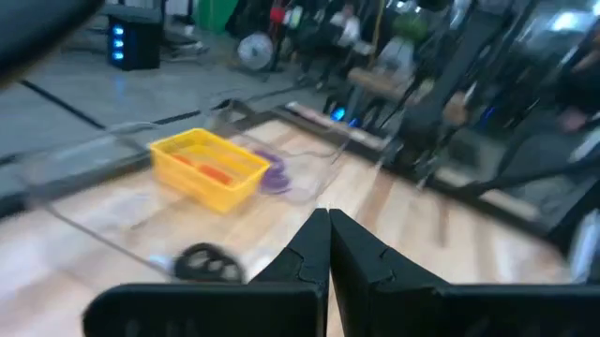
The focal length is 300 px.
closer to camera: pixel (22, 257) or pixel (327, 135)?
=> pixel (22, 257)
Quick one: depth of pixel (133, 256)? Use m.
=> 0.339 meters
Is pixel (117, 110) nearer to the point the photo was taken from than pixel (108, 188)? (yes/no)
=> no
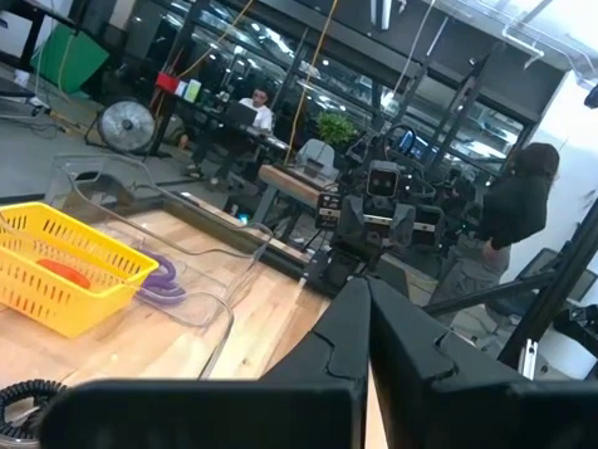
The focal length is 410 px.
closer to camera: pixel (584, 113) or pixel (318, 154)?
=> pixel (318, 154)
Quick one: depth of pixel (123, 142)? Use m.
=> 4.163 meters
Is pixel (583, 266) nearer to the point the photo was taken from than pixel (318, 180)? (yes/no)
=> yes
